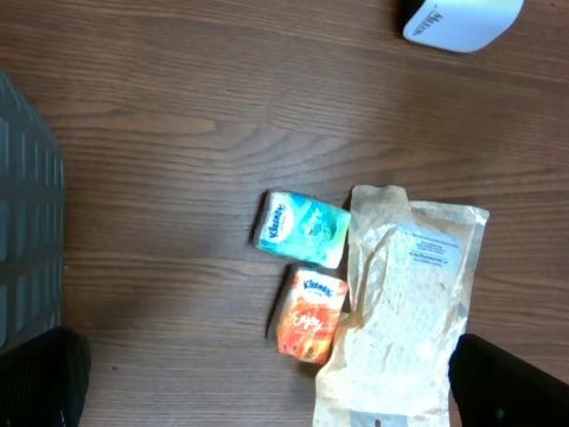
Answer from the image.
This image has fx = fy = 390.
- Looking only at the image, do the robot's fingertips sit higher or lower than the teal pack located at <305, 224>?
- lower
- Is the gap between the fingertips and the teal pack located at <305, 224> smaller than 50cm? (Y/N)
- Y
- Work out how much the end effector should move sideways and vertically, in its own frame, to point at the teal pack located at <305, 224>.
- 3.3cm right, 8.0cm down
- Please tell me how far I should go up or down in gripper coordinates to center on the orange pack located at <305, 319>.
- 15.5cm down
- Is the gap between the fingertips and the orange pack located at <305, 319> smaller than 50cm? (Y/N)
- Y
